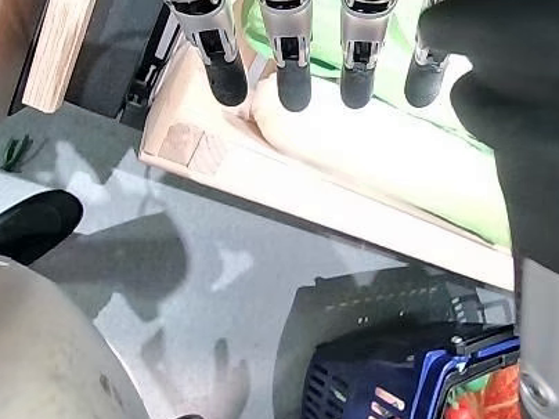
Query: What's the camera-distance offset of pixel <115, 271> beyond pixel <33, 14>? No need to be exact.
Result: approximately 17 inches
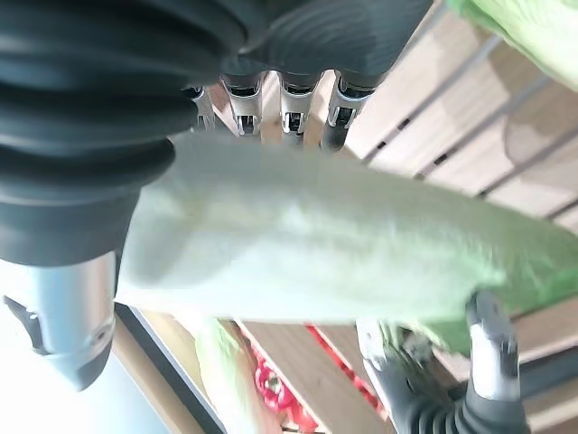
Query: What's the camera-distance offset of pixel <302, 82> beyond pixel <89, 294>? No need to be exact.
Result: approximately 2 inches
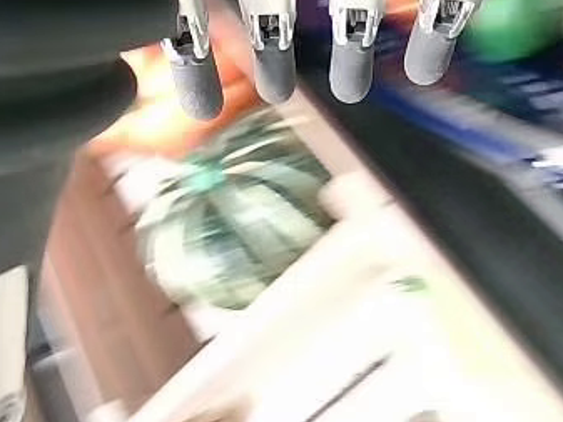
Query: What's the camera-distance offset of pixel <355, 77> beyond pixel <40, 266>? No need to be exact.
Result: approximately 4 inches
